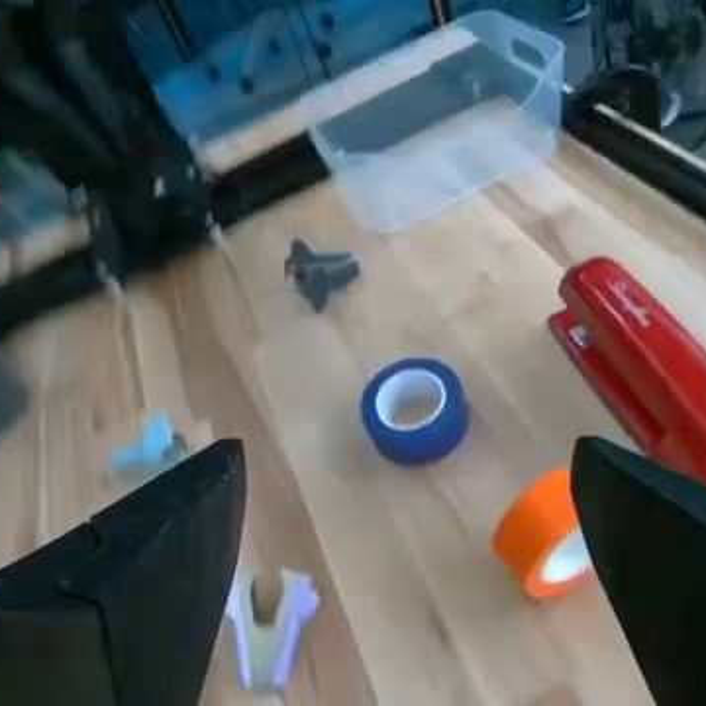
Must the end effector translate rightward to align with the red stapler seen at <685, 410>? Yes
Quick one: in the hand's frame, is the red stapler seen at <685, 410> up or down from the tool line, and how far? The gripper should go 2.8 inches down.
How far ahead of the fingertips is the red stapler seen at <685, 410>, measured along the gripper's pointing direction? Close to 6.6 inches.
